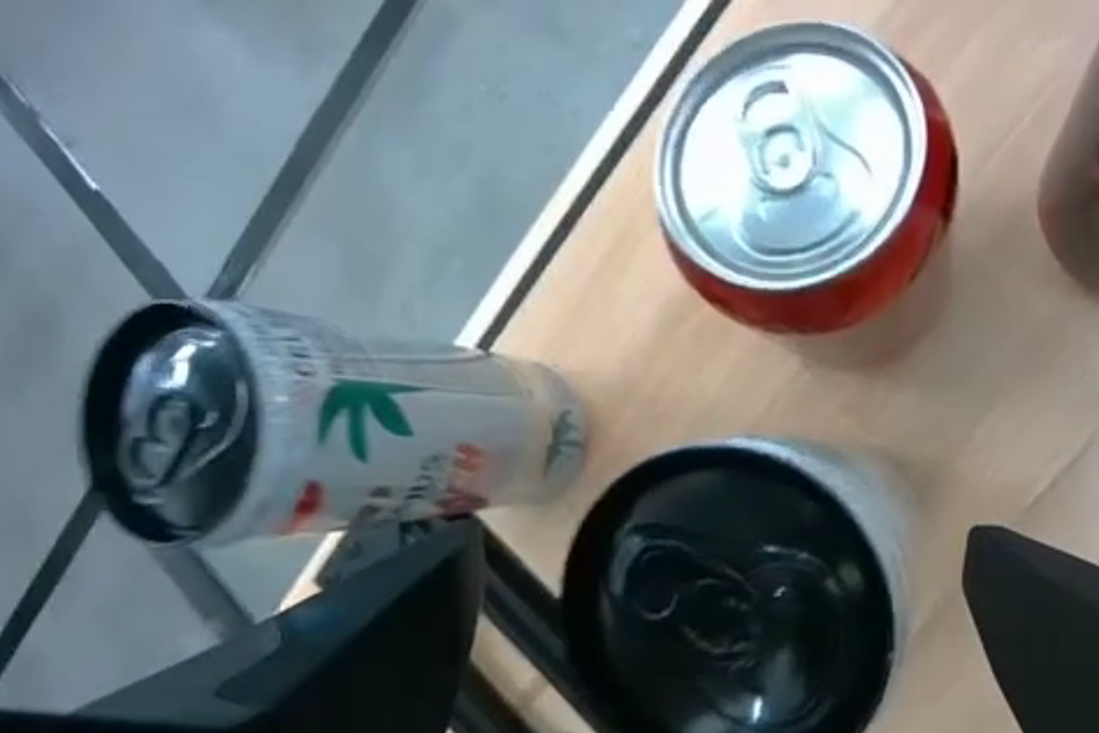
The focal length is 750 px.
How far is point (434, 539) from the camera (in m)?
0.10
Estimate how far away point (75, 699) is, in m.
1.75
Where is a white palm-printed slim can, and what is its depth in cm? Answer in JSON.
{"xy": [272, 427], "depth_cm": 15.6}
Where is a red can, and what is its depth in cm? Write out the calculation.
Position in the image: (808, 142)
Endpoints: (720, 306), (886, 49)
Size in the image = √((886 - 720)² + (306 - 49)²) = 306 px
Physical size ≈ 5.8 cm
Depth = focal length · physical size / size in the image = 750 · 5.8 / 306 = 14.2 cm
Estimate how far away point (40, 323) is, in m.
1.81
